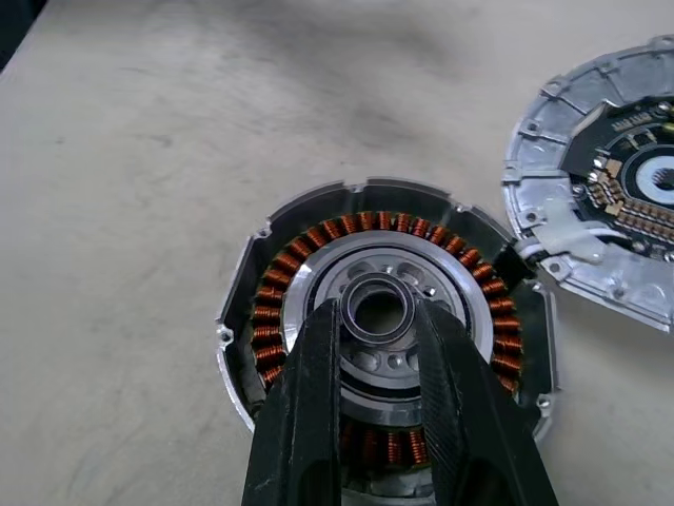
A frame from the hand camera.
Order point x=532, y=134 and point x=203, y=98 by distance to the camera: which is closest?
=> point x=532, y=134
Tell me how far into the scene point x=405, y=175 sits, measured from the camera.
=> around 16.2 centimeters
Guess how far point x=149, y=137 is from the lens.
=> around 16.9 centimeters
What's the range from the camera to point x=360, y=318?
=> around 11.2 centimeters
Distance of point x=26, y=324 from the lens?
=> around 12.1 centimeters
how far away is point x=33, y=346 from the camera in this shot
=> around 11.8 centimeters
